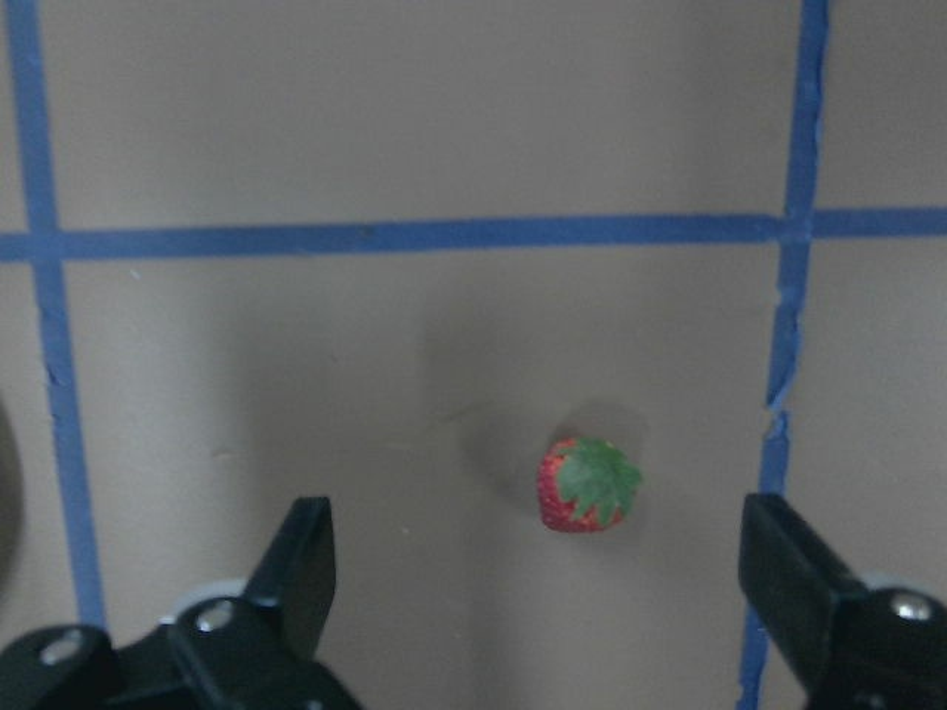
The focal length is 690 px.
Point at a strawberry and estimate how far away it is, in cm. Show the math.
Location: (586, 481)
Endpoints: (537, 485), (637, 485)
Span in the image = 637 - 537 = 100 px
True span: about 3.1 cm
Depth = focal length * true span / span in the image = 690 * 3.1 / 100 = 21.4 cm
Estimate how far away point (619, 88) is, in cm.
21.3
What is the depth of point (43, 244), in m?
0.216
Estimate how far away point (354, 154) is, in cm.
21.4
